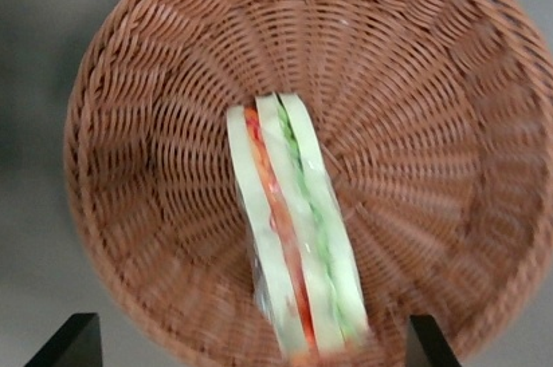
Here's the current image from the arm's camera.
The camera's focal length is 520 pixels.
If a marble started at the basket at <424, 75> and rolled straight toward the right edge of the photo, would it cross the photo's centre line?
no

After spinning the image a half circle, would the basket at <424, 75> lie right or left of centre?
left

